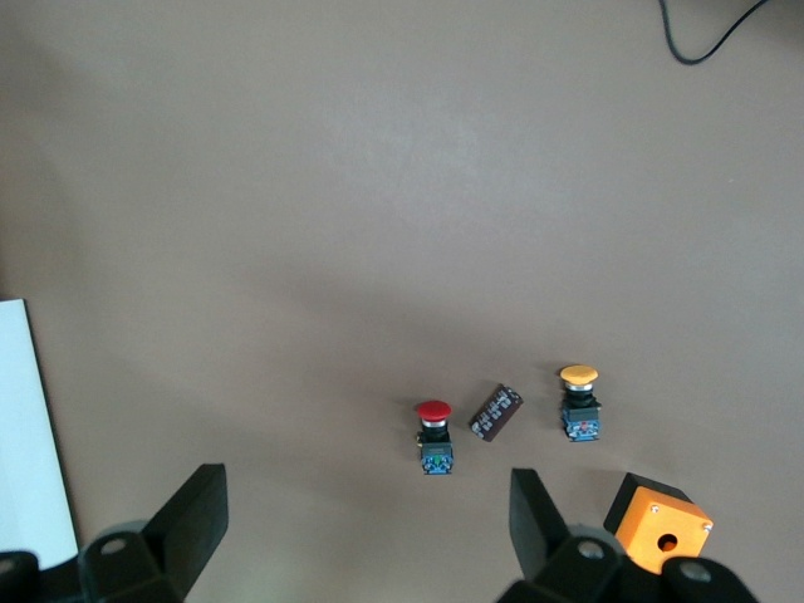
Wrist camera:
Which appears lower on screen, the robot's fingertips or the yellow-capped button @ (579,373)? the robot's fingertips
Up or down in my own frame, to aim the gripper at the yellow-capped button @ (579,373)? down
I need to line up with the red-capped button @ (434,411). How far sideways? right: 4.6 cm
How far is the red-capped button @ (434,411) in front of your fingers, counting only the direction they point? 36.9 cm
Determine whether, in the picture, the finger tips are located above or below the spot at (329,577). above
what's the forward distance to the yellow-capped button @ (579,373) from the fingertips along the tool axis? 35.8 cm
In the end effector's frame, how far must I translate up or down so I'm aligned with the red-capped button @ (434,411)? down: 10.4 cm
